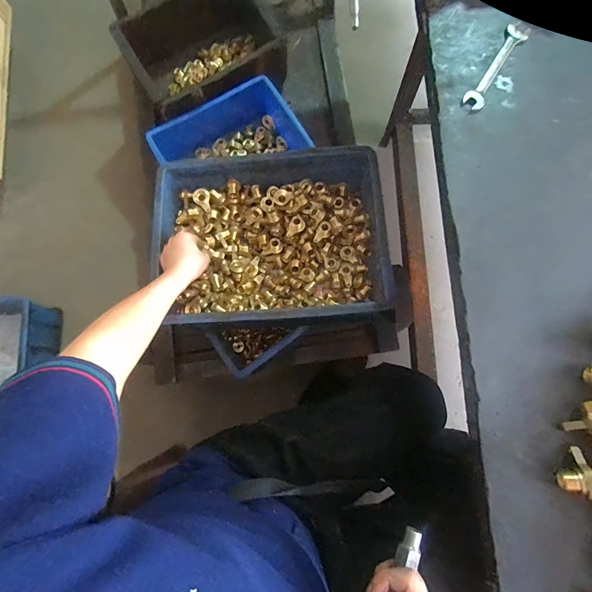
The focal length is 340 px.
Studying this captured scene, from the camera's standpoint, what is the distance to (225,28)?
97.4 cm

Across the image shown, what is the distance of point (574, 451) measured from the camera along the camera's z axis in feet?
1.14

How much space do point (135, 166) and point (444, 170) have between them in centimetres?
98.3

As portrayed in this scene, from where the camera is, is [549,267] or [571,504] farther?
[549,267]

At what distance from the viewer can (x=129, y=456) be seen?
32.37 inches

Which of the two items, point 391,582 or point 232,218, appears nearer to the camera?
point 391,582

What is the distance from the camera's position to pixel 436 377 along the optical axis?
857mm

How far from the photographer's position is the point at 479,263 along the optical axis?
1.376ft

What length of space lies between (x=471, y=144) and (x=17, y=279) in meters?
1.26

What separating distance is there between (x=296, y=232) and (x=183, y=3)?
719mm

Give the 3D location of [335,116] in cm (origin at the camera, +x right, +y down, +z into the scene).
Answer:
(11.6, -52.2, 100.2)

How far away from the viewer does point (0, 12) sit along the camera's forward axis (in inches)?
43.64

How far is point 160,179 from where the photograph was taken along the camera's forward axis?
635 millimetres

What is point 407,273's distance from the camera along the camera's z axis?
2.969 ft

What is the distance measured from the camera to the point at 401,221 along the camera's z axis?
92.9cm

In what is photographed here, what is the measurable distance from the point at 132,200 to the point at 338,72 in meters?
0.74

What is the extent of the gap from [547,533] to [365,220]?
0.53 meters

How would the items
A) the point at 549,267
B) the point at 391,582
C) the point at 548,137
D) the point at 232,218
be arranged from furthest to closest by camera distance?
1. the point at 232,218
2. the point at 548,137
3. the point at 549,267
4. the point at 391,582

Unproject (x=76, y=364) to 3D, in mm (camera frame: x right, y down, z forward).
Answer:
(-174, 55, 273)

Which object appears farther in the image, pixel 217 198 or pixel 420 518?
pixel 217 198

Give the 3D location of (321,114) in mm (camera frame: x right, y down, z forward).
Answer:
(75, -532, 1007)

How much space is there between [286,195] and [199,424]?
1.919ft

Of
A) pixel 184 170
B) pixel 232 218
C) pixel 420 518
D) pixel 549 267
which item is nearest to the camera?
pixel 549 267
